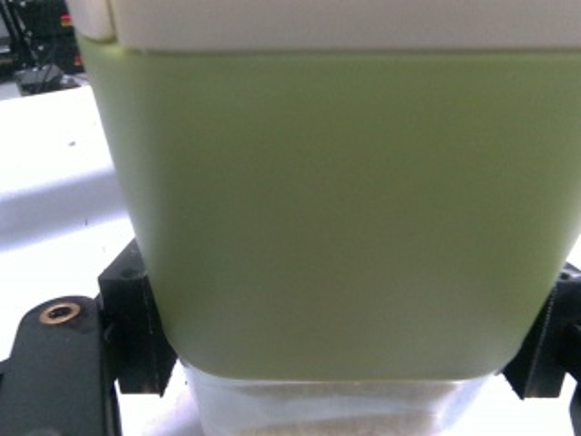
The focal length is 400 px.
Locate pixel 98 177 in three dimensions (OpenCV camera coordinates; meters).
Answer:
(-0.118, -0.025, 0.240)

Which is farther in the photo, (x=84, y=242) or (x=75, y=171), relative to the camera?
(x=75, y=171)

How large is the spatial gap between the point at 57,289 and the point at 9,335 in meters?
0.024

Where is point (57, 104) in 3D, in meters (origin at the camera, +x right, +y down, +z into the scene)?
(-0.198, -0.096, 0.329)

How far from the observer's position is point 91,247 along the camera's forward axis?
0.189 meters

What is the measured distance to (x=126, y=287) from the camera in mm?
73

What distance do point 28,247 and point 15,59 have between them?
271.0 centimetres

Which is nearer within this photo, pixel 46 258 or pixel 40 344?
pixel 40 344

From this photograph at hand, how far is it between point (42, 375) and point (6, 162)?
259mm

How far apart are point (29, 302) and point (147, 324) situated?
0.401 ft

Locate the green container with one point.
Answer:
[353, 209]

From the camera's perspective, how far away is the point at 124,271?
0.247 ft

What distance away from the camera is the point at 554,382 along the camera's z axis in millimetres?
79

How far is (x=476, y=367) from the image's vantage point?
70 millimetres

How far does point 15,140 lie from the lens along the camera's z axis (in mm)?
278

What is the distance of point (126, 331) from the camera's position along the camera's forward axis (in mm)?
76

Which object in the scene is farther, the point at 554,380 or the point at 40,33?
the point at 40,33

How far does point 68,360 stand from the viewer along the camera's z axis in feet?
0.189
